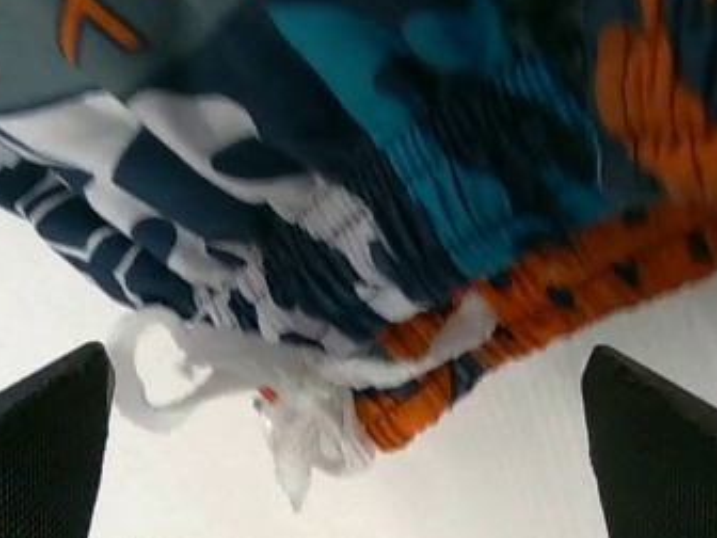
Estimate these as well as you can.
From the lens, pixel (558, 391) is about 20.4 cm away.
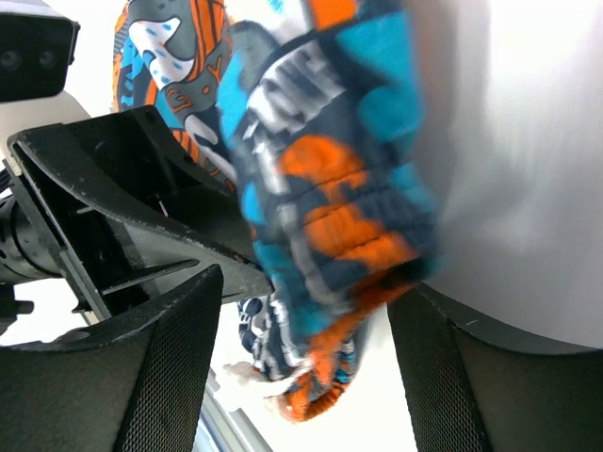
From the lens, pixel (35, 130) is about 15.4 cm away.
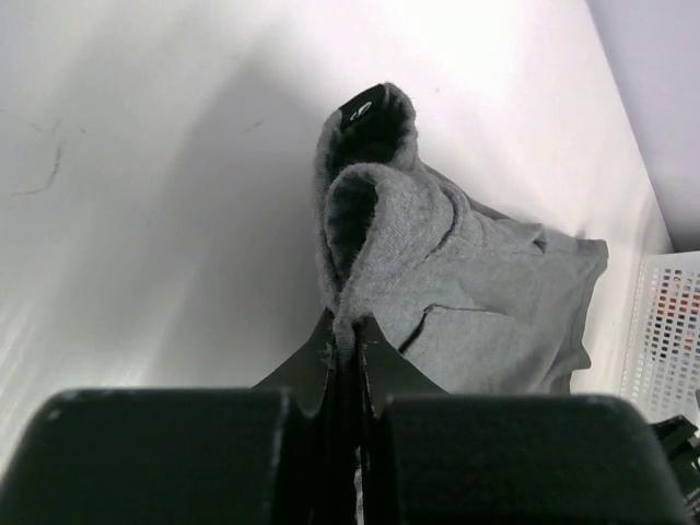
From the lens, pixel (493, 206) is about 35.6 cm away.
